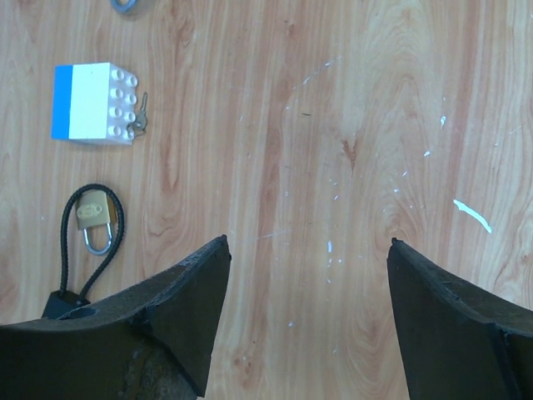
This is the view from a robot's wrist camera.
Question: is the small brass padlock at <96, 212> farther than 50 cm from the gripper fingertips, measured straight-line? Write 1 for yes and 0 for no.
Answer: 0

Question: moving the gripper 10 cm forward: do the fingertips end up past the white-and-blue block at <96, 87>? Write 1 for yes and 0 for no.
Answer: 0

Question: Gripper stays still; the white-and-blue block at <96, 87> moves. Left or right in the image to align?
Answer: right

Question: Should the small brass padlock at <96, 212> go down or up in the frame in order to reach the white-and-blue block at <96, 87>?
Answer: up

